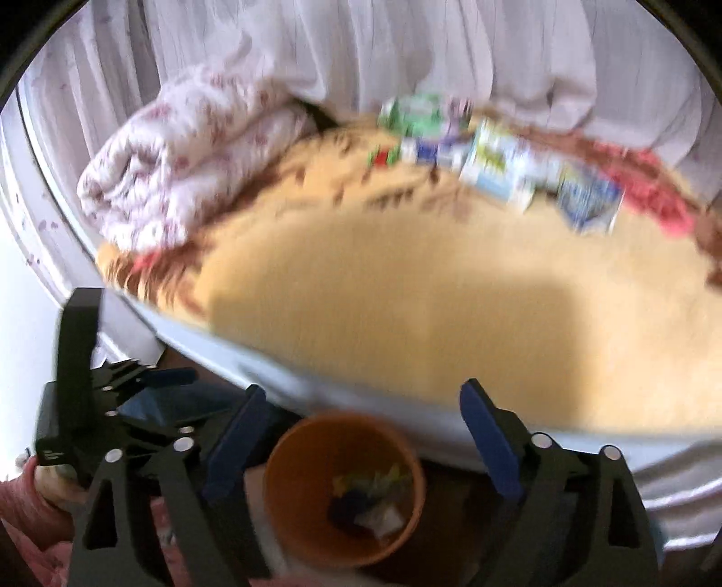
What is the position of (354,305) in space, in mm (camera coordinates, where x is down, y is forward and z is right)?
(-6, 199, -6)

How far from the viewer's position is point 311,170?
445 mm

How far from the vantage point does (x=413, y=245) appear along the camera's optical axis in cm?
22.2

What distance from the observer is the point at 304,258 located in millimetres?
248

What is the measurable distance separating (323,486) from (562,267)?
53.8 centimetres

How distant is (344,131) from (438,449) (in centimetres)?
73.4

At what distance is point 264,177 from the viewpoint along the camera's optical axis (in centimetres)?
51.1

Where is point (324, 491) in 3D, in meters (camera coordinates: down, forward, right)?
(0.357, 0.472, -0.079)

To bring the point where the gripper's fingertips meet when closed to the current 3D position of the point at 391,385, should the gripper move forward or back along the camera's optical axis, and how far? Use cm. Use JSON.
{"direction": "forward", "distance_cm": 5.7}

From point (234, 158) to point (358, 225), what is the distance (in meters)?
0.387

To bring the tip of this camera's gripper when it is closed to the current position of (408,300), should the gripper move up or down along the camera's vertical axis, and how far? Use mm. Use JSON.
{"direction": "up", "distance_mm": 45}

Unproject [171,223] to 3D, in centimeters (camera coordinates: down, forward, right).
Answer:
(-15.8, 38.2, -33.6)

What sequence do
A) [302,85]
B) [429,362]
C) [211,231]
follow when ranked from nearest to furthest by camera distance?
[429,362], [211,231], [302,85]

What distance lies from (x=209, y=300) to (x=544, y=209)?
38.6 cm

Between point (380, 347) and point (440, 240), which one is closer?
point (380, 347)

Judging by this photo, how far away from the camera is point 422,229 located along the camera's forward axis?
0.786 feet

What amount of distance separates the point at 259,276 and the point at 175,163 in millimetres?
315

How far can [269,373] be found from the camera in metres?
0.468

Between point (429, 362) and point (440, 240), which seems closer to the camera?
point (429, 362)

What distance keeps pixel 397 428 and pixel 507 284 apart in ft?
0.978

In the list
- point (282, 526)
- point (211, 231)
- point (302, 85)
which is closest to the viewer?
point (282, 526)

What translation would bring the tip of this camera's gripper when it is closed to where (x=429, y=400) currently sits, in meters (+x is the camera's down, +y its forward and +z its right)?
(0.022, 0.049, 0.044)

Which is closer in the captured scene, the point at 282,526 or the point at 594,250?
the point at 594,250

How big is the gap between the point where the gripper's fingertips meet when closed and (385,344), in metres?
0.057

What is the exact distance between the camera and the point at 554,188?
0.817 feet

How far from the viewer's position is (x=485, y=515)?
1.311 ft

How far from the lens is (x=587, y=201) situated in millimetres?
193
